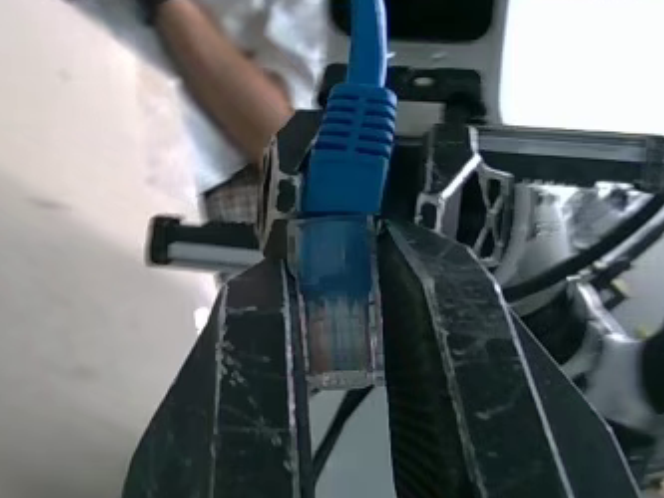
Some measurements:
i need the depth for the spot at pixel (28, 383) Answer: about 9.9 in
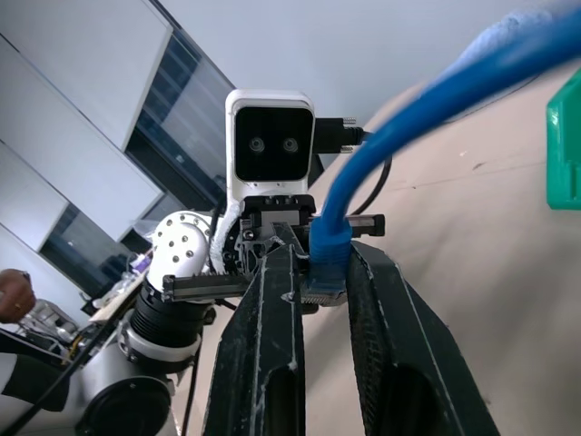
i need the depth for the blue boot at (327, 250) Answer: about 3.5 in
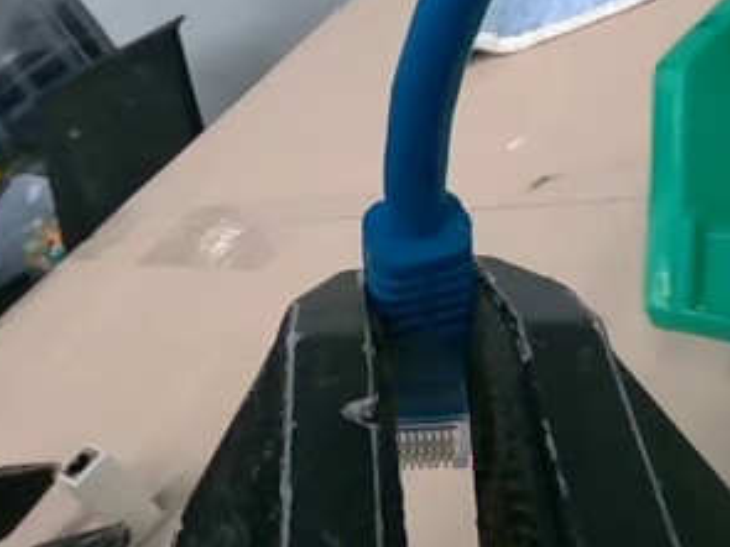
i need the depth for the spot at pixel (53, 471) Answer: about 14.5 in
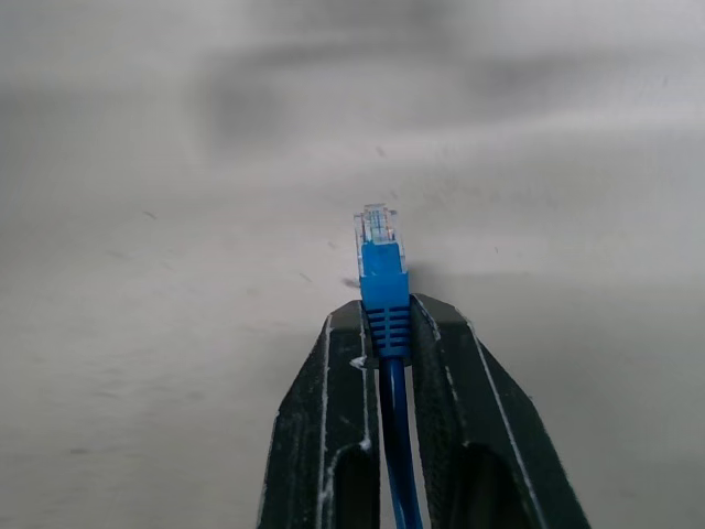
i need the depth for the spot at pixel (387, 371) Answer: about 3.5 in
